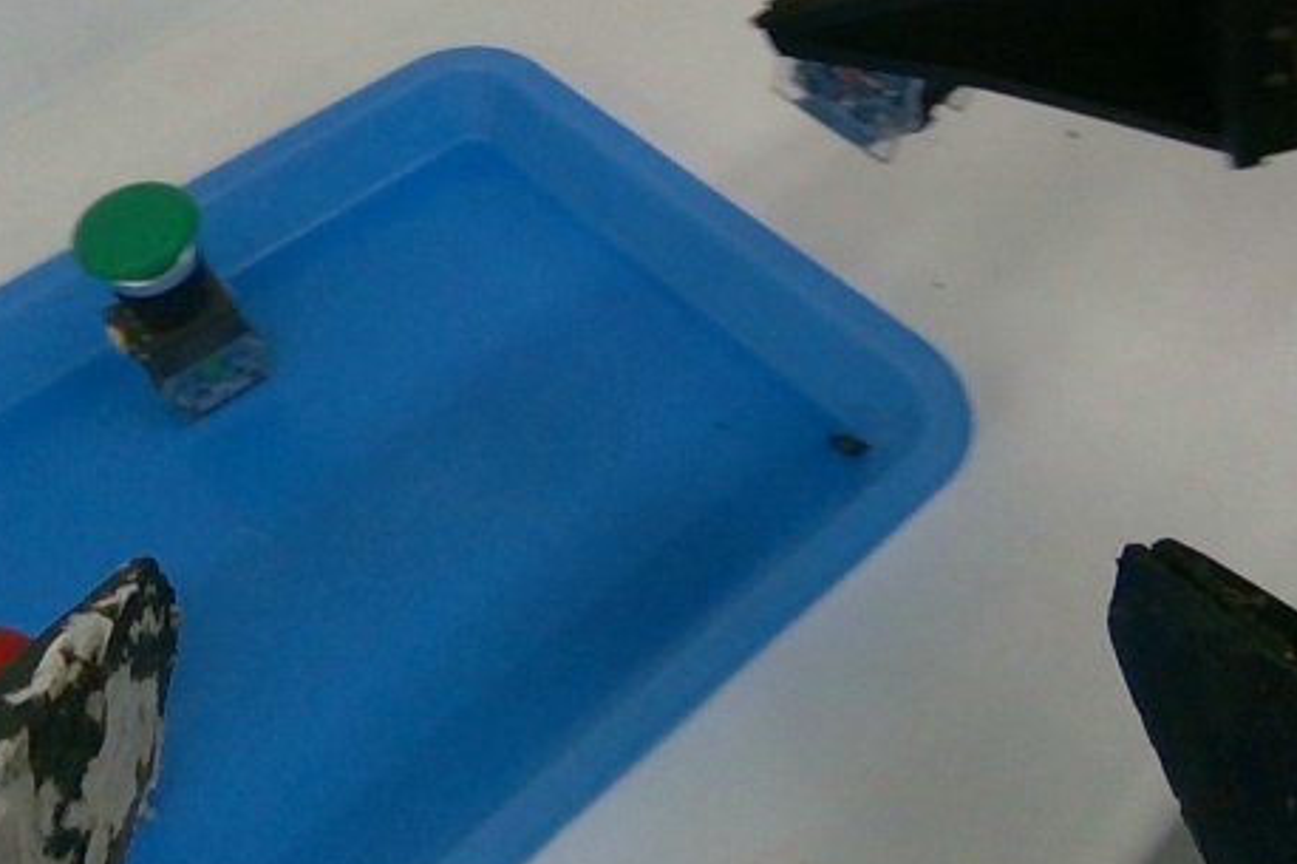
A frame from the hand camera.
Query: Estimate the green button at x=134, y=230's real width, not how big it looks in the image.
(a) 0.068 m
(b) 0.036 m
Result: b
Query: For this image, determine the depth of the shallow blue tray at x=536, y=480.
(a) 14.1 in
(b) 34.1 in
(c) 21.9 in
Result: a
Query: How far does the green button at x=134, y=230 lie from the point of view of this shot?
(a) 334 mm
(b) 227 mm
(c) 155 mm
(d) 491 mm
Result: a
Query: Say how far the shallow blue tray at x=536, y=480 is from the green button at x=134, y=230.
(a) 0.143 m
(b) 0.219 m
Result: a
